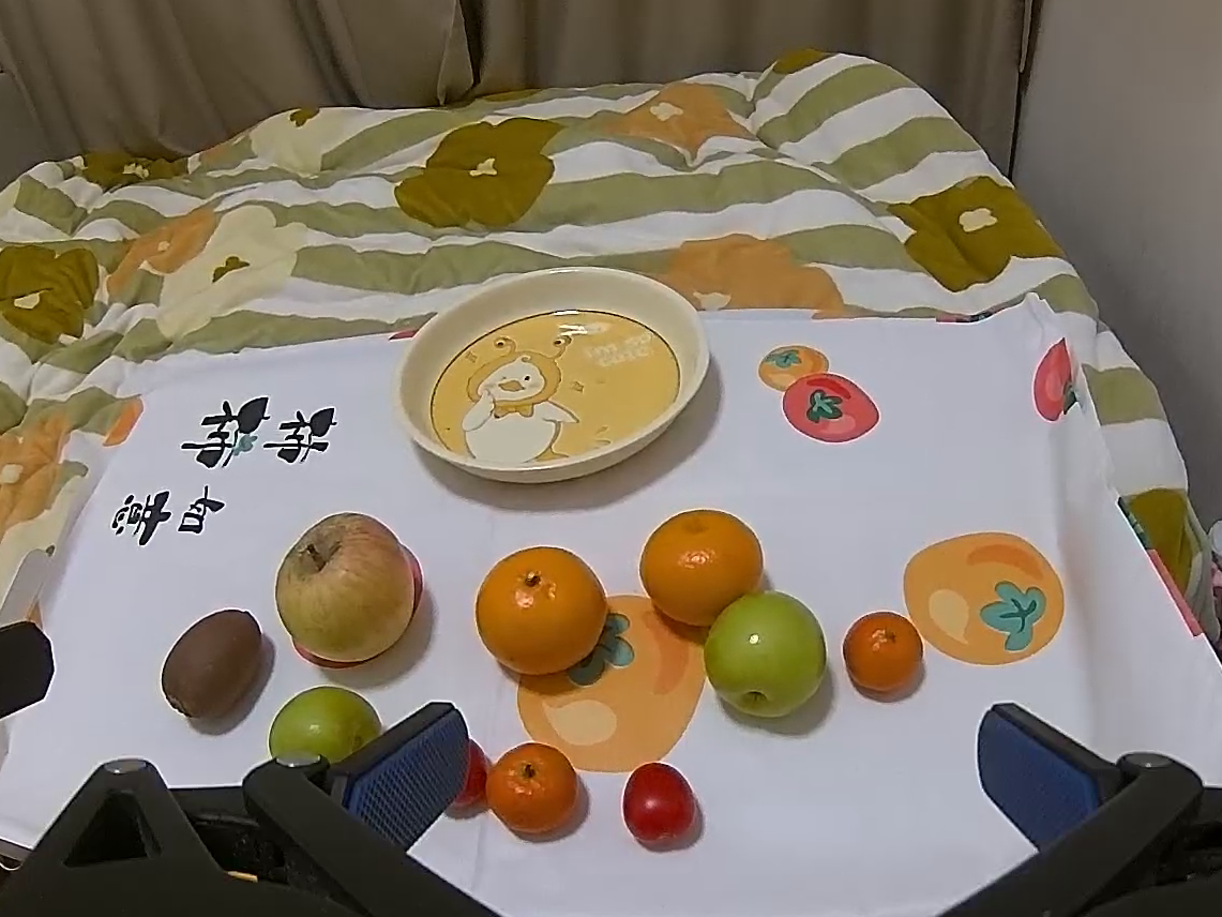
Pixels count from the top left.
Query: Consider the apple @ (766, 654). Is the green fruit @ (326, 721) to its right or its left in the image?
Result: Left
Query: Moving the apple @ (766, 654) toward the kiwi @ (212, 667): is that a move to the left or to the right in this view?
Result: Left
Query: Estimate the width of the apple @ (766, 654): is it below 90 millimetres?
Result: Yes
